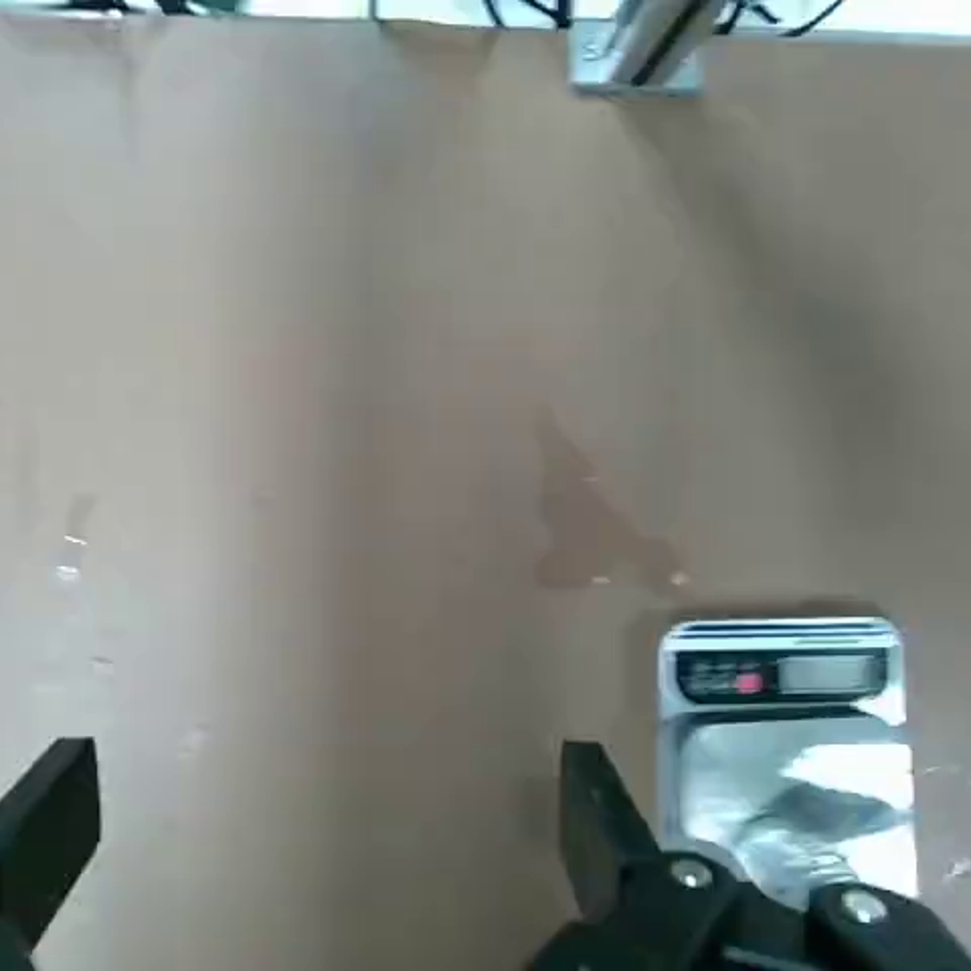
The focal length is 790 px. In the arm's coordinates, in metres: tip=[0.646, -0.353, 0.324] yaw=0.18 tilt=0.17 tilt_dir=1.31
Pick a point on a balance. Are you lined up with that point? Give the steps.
Balance: at (781, 747)
Spot straight below the gripper: (331, 596)
Gap right in the picture ≈ 0.264 m
Gap up in the picture ≈ -0.089 m
Picture right, in the arm's axes = (cos(yaw), sin(yaw)) = (cos(0.18), sin(0.18)) = (0.984, 0.179)
Picture up, in the arm's axes = (-sin(yaw), cos(yaw)) = (-0.179, 0.984)
Move = gap right · picture right + gap up · picture up = 0.264 · (0.984, 0.179) + (-0.089) · (-0.179, 0.984) = (0.276, -0.040) m
Target = tip + move = (0.646, -0.353) + (0.276, -0.040) = (0.922, -0.393) m
Length of the move = √(0.276² + (-0.040)²) = 0.279 m
Lined up (within 0.02 m)? 0.279 ≥ 0.02, so no
